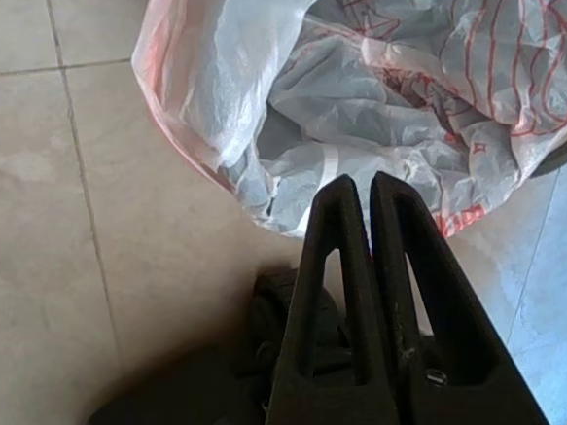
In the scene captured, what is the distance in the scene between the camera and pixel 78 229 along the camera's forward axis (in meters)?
0.638

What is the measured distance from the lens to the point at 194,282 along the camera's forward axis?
73.0cm

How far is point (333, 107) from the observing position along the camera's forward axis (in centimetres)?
45.4

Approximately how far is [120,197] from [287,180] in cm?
33.4

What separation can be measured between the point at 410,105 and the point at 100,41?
27.6 centimetres

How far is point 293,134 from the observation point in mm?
426

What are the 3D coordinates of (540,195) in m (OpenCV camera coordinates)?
(0.365, -0.024, 0.885)

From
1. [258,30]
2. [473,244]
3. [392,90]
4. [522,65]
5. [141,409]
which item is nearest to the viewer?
[258,30]

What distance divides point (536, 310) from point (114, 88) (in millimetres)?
781

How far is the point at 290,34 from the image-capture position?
329mm

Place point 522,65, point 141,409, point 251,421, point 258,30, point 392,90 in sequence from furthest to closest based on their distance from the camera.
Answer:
point 141,409
point 251,421
point 392,90
point 522,65
point 258,30

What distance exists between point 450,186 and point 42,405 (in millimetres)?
572

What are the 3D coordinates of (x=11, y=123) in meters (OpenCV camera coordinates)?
(-0.236, -0.077, 0.559)

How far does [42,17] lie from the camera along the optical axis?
523 mm

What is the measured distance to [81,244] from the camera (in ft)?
2.128

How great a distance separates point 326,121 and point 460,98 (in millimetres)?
94

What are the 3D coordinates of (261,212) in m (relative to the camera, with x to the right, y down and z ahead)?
(-0.012, 0.000, 0.348)

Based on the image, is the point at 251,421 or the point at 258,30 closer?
the point at 258,30

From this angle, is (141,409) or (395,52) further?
(141,409)

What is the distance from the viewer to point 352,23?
0.479m

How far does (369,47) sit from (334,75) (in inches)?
1.68

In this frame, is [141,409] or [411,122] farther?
[141,409]

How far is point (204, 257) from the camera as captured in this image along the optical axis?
28.08 inches
